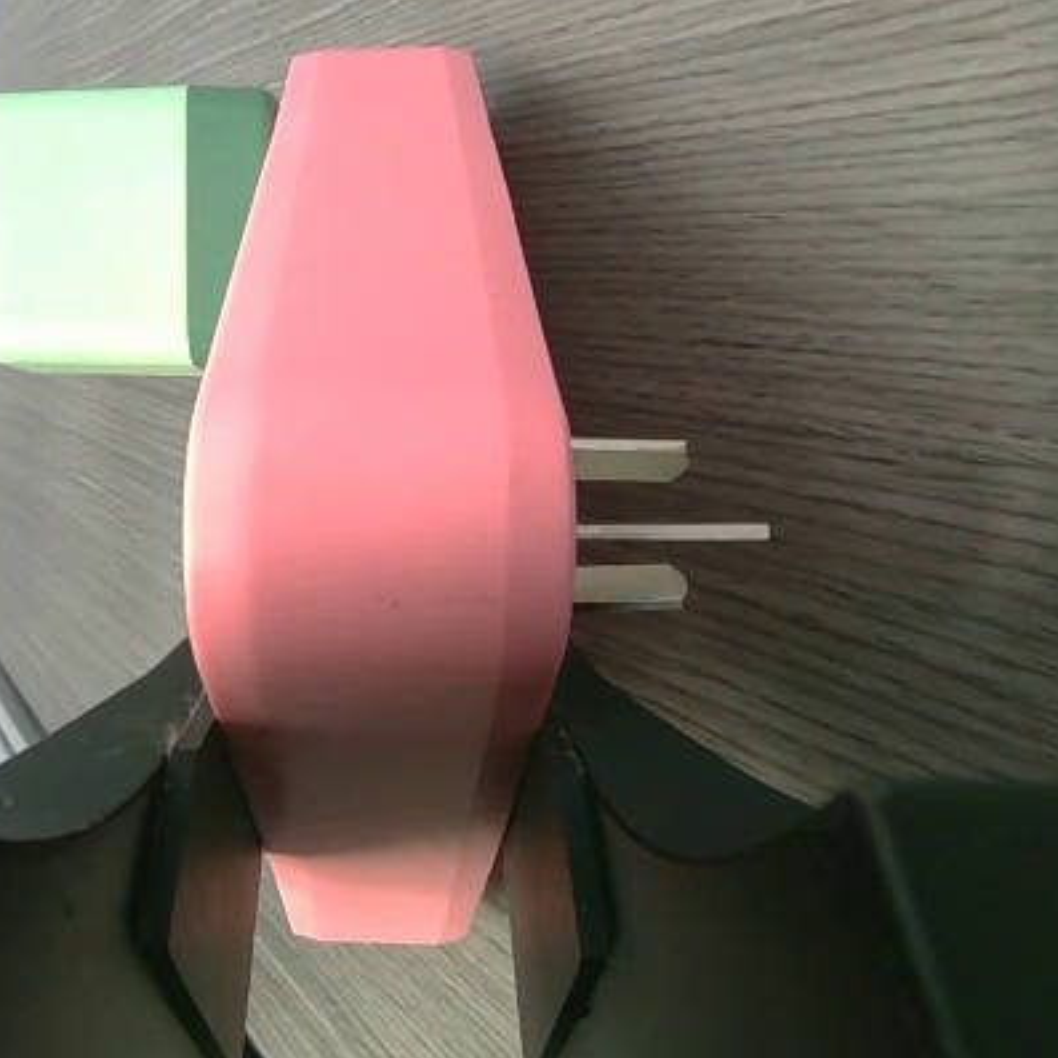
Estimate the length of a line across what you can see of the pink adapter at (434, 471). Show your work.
True span ≈ 12.5 cm
Edge pixels: (434, 49), (434, 942)
Apparent span = 942 - 49 = 893 px
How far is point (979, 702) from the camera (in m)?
0.11
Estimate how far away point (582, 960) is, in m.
0.08
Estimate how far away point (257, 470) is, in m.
0.08
